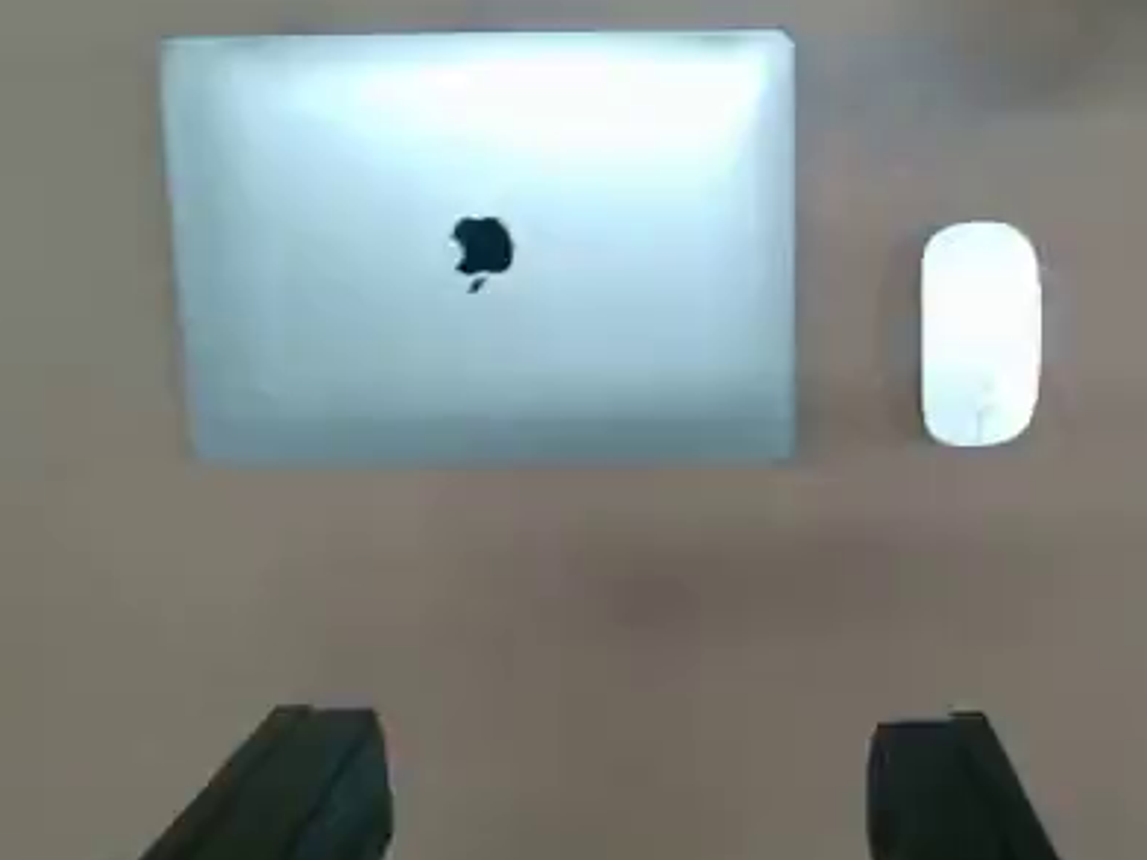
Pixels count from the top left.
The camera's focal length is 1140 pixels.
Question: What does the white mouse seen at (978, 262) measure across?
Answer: 5.9 cm

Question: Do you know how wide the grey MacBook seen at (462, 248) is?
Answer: 20.9 cm

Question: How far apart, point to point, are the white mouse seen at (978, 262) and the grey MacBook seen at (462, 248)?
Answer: 25.4 cm

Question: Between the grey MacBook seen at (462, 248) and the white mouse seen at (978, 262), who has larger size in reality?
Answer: The grey MacBook

